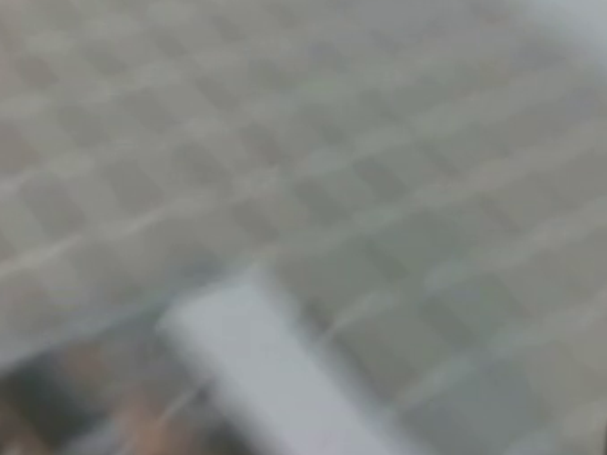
**depth from camera for pixel [183, 264]
No need to be exact.**
Around 48 centimetres.

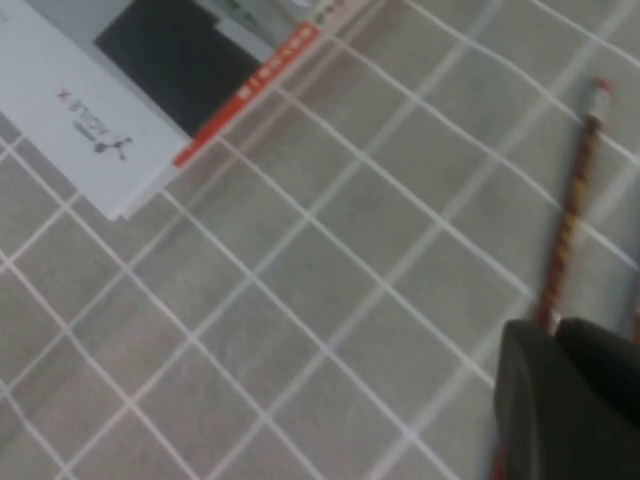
**depth from camera for pixel [627, 235]
No need to be exact.**
Around 26 centimetres.

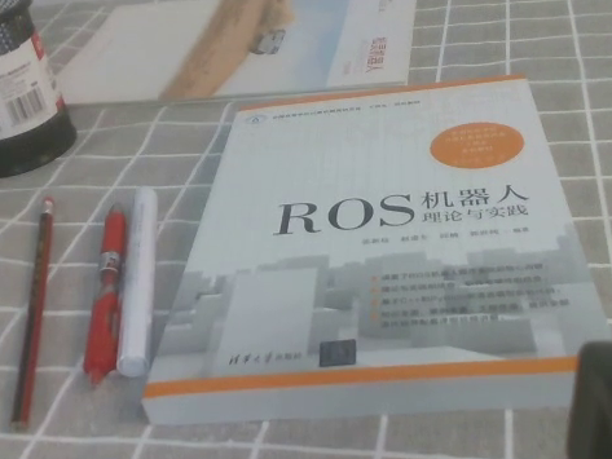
**depth from camera for pixel [399, 285]
No need to be exact.**
Around 35 centimetres.

